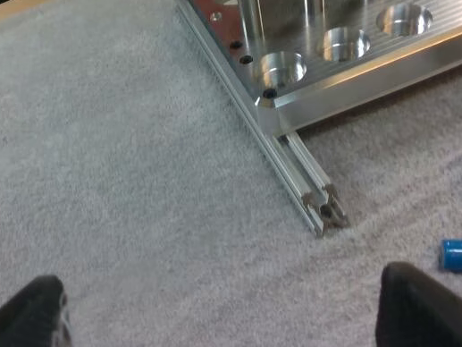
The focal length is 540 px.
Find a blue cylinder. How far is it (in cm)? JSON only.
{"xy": [456, 258], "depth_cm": 33.1}
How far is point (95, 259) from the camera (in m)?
0.40
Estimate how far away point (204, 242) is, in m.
0.39
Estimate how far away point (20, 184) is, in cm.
46.9
